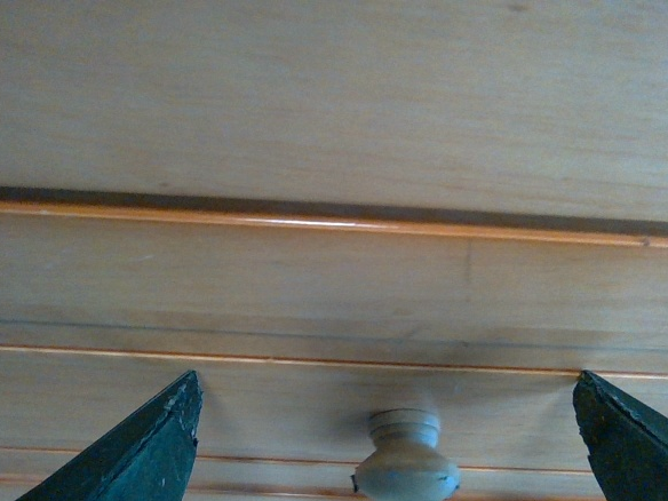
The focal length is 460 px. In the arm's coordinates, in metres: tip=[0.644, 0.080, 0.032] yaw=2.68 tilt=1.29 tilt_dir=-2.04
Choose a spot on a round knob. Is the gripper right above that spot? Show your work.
Round knob: pixel (405, 464)
Going straight down, the gripper lands at: (376, 382)
Gap right in the image ≈ 0.008 m
Gap up in the image ≈ -0.011 m
Image right, in the arm's axes = (cos(yaw), sin(yaw)) = (cos(2.68), sin(2.68)) = (-0.895, 0.445)
Image up, in the arm's axes = (-sin(yaw), cos(yaw)) = (-0.445, -0.895)
Move = gap right × image right + gap up × image up = 0.008 × (-0.895, 0.445) + (-0.011) × (-0.445, -0.895) = (-0.002, 0.013) m
Goal = tip + move = (0.644, 0.080) + (-0.002, 0.013) = (0.642, 0.093) m
Length of the move = √((-0.002)² + 0.013²) = 0.013 m
Lined up (within 0.02 m)? 0.013 < 0.02, so yes
